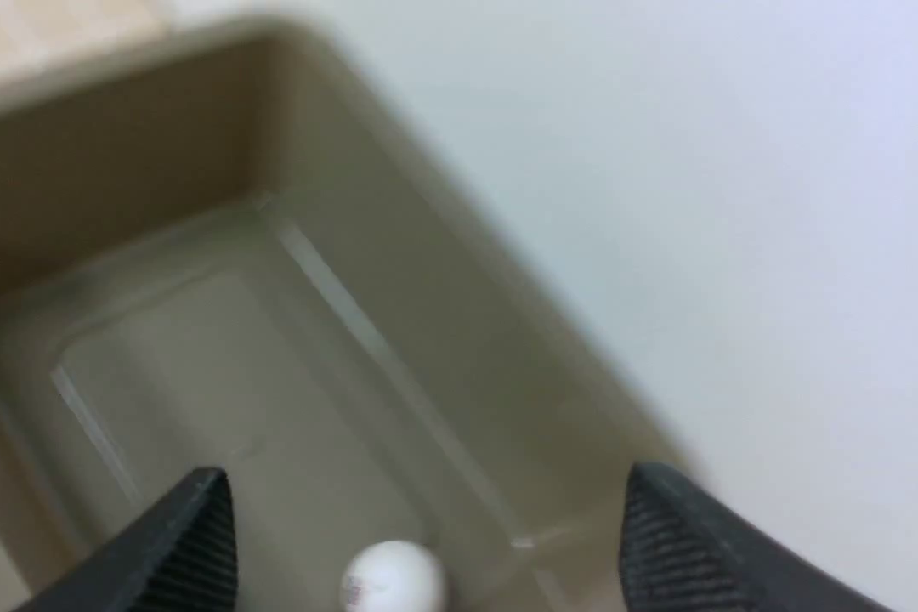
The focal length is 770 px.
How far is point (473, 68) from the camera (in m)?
0.31
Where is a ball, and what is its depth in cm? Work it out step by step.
Pixel: (393, 579)
Edges: (344, 576), (444, 576)
Apparent size = 444 − 344 = 100 px
Physical size ≈ 4.0 cm
Depth = focal length × physical size ÷ apparent size = 770 × 4.0 ÷ 100 = 30.8 cm
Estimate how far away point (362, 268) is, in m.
0.38
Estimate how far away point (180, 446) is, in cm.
33.9
